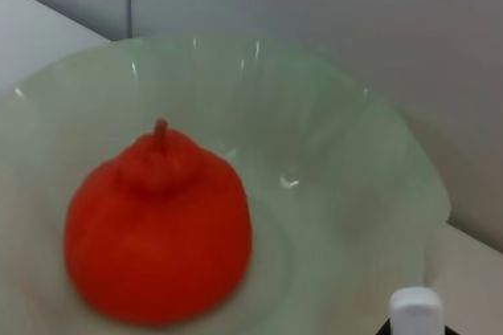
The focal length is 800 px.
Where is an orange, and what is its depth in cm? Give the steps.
Pixel: (158, 233)
Edge pixels: (88, 305), (230, 164)
Apparent size = sqrt((230 - 88)^2 + (305 - 164)^2) = 200 px
Actual size ≈ 8.5 cm
Distance from the camera = focal length * actual size / apparent size = 800 * 8.5 / 200 = 34.0 cm
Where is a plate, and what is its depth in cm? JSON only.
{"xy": [354, 141], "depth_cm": 40.8}
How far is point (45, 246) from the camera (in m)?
0.363
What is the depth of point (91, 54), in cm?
41.0
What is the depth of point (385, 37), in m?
0.403
